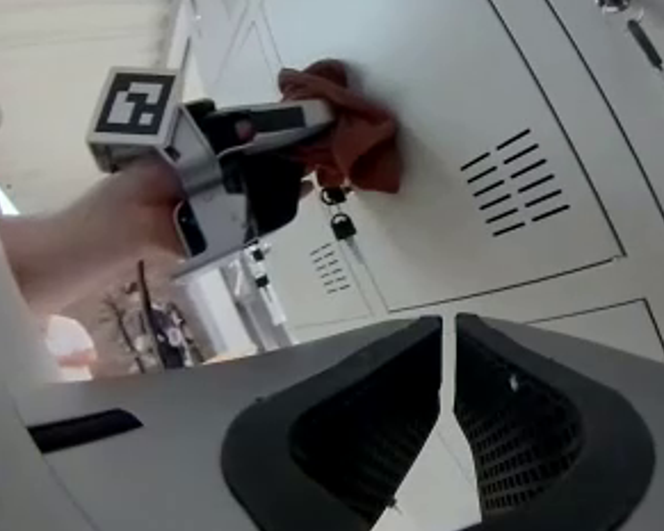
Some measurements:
**Question:** Between point (462, 406) and the vent at (516, 181), how far is it?
a. 95 mm b. 155 mm
**Answer:** b

**Question:** How far does point (496, 345) sit from point (407, 67)?
a. 104 mm b. 48 mm c. 227 mm
**Answer:** c

**Question:** Point (452, 201) nearer to the lens than the vent at (516, 181)?
a. Yes b. No
**Answer:** b

